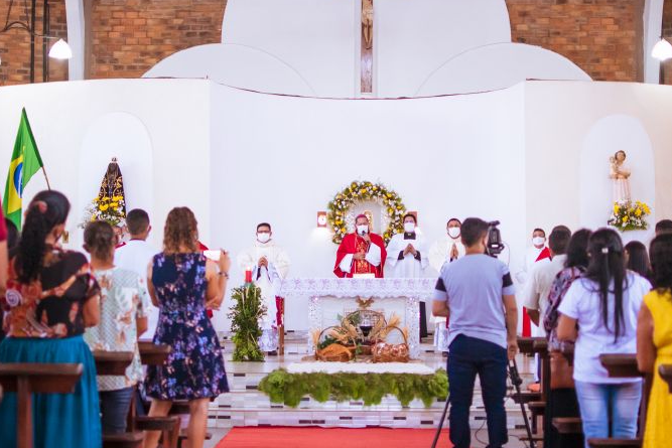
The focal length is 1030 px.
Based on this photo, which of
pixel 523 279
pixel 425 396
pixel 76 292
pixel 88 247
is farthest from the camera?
pixel 523 279

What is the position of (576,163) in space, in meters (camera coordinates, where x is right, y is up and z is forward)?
(2.88, 0.72, 12.38)

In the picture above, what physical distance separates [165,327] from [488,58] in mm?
10435

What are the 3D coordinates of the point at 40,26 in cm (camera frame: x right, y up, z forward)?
(-443, 297, 1540)

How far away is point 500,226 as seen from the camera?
42.8 ft

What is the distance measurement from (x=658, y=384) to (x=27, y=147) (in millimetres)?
7931

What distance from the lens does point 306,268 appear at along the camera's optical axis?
13480 millimetres

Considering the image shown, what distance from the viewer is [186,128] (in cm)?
1259

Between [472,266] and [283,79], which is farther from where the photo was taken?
[283,79]

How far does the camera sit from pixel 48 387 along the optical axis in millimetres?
3496

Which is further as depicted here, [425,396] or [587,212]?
[587,212]

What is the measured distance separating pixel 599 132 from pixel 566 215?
3.66 ft

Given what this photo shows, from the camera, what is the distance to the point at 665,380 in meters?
3.65

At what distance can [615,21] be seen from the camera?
50.9 feet

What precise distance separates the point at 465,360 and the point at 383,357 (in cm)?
320

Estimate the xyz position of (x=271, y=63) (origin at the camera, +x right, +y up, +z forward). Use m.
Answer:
(-0.94, 2.34, 15.05)

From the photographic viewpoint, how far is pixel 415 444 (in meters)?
7.38

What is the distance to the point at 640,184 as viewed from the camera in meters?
12.4

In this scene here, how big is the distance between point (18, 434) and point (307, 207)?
1002 centimetres

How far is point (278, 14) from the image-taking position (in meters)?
15.2

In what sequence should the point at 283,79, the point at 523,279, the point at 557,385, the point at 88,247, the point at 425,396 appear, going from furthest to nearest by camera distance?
the point at 283,79, the point at 523,279, the point at 425,396, the point at 557,385, the point at 88,247

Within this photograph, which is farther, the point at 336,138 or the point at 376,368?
the point at 336,138

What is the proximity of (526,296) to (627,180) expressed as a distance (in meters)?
5.91
